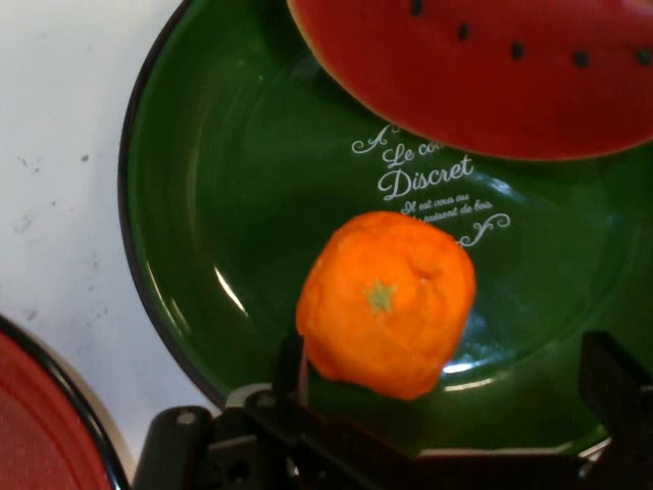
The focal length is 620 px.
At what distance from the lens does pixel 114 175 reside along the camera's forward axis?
10.22 inches

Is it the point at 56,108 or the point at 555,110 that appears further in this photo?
the point at 56,108

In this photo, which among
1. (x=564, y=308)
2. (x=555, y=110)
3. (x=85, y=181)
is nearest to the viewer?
(x=555, y=110)

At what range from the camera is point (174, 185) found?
9.46 inches

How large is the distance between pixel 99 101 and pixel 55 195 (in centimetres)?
4.5

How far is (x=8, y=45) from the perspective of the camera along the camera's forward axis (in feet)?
0.90

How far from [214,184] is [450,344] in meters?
0.12

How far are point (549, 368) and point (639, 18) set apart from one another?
12.1cm

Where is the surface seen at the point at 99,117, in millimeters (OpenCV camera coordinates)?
(-97, -54, 266)

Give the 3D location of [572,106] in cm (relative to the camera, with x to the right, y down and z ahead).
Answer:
(8.3, -4.7, 21.0)

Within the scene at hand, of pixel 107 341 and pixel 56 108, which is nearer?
pixel 107 341

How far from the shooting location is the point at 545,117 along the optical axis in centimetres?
21.9

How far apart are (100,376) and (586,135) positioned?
20.0cm

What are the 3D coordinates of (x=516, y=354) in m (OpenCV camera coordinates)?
(0.071, 0.041, 0.232)

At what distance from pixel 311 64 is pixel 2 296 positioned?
157 millimetres

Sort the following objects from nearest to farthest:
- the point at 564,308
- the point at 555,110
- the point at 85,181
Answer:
the point at 555,110
the point at 564,308
the point at 85,181

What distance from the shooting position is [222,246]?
245mm

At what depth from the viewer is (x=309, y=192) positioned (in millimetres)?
252

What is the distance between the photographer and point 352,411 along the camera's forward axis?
22.3 centimetres

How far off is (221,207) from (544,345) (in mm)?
135

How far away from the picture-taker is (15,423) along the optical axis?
0.744 ft

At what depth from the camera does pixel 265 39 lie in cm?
25.5
